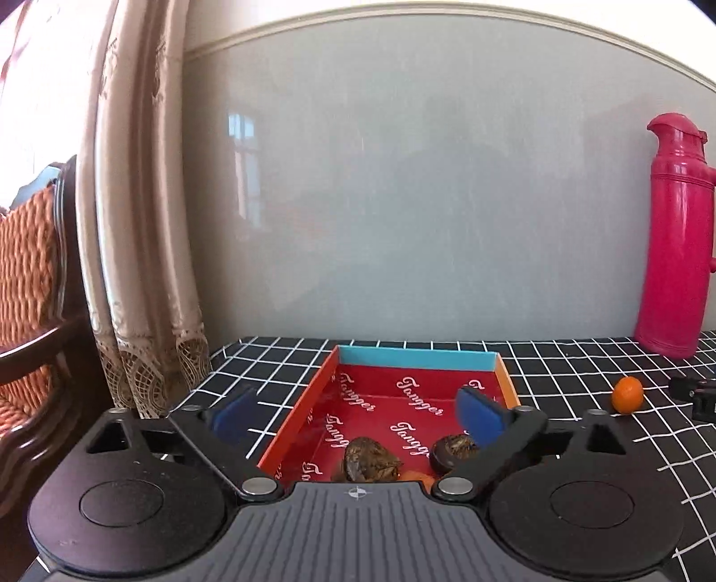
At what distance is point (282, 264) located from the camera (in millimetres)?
554

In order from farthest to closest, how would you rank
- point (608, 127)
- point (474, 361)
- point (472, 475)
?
point (608, 127) → point (474, 361) → point (472, 475)

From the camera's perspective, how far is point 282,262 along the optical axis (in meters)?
0.552

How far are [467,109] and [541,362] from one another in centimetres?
39.1

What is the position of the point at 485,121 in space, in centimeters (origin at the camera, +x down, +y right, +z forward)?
(-28.8, 19.6, 42.8)

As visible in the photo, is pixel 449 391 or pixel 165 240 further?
pixel 165 240

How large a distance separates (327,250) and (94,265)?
15.61 inches

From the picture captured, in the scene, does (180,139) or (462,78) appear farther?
(180,139)

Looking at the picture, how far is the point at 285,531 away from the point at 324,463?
0.234 m

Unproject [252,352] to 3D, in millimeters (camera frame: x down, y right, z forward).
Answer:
(65, -158, 483)

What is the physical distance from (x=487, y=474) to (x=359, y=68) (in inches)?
22.11

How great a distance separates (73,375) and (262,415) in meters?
0.461

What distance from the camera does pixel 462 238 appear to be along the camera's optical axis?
49.0 cm

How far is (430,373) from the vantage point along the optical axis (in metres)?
0.341

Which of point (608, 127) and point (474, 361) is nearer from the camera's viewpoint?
point (474, 361)

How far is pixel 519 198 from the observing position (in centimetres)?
45.4

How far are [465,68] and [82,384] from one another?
34.74 inches

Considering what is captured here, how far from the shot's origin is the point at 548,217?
0.453 m

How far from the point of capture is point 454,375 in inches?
13.20

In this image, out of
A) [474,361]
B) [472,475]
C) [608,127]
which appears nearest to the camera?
[472,475]

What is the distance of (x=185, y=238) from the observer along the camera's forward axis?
0.498 metres

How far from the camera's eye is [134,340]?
453 millimetres

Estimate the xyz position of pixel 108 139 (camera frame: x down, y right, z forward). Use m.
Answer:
(-0.264, -0.389, 0.363)
